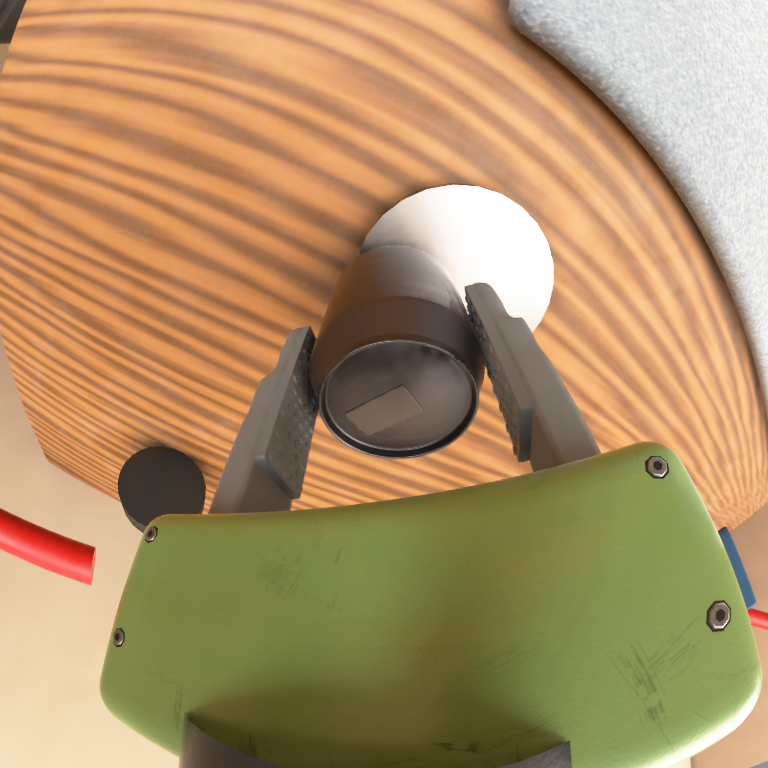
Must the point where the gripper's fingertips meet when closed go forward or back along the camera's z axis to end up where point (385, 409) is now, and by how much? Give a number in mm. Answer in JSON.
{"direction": "back", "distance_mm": 29}

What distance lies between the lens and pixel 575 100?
0.363 ft

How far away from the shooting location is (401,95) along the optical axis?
0.393ft

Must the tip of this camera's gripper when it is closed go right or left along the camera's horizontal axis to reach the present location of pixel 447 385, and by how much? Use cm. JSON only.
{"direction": "right", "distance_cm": 1.8}

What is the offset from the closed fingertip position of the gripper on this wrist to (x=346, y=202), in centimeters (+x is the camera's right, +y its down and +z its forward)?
(-2.3, -6.6, 1.3)

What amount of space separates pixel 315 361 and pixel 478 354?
0.06m

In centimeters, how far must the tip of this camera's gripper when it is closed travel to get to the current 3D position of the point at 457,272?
5.6

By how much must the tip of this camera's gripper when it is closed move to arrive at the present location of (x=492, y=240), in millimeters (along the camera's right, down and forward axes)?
(54, -47, 15)

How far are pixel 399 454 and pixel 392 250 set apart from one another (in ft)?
0.29

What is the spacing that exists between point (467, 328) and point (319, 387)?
5.2 cm

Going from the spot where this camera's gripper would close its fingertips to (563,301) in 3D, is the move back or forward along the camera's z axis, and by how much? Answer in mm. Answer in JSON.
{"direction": "forward", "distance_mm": 46}

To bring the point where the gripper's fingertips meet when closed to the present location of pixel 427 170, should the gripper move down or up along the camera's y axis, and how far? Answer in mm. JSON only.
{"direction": "up", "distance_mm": 80}

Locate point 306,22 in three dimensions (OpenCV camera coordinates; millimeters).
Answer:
(-38, -175, 91)

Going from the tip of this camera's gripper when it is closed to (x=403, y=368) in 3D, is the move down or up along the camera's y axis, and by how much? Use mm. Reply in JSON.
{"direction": "down", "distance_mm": 23}

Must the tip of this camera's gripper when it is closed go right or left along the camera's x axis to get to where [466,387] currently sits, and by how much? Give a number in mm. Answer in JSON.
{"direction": "right", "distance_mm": 24}

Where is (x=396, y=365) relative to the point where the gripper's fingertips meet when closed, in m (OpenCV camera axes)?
(0.001, 0.022, -0.040)

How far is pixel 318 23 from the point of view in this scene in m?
0.09

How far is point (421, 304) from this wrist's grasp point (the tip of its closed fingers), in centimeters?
4.2

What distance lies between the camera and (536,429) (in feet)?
0.23

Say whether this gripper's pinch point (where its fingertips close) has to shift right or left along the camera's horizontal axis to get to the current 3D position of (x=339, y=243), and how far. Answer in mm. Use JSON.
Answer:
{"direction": "left", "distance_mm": 28}
